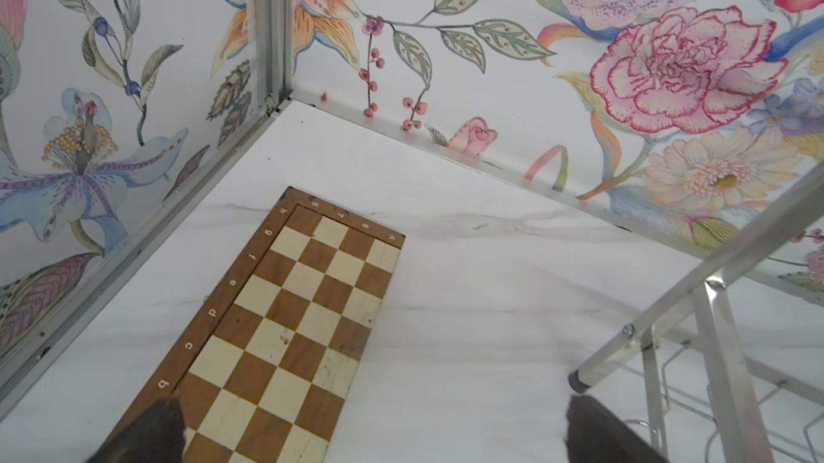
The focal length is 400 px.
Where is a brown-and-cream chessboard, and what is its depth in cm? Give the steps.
Position in the image: (257, 370)
Edges: (175, 343), (340, 410)
Size in the image = sqrt((340 - 175)^2 + (410 - 343)^2) = 178 px
Real size: about 11.8 cm
Distance from the camera = focal length * real size / size in the image = 400 * 11.8 / 178 = 26.5 cm
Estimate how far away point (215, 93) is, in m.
0.469
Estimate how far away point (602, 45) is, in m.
0.416
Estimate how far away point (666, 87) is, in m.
0.420
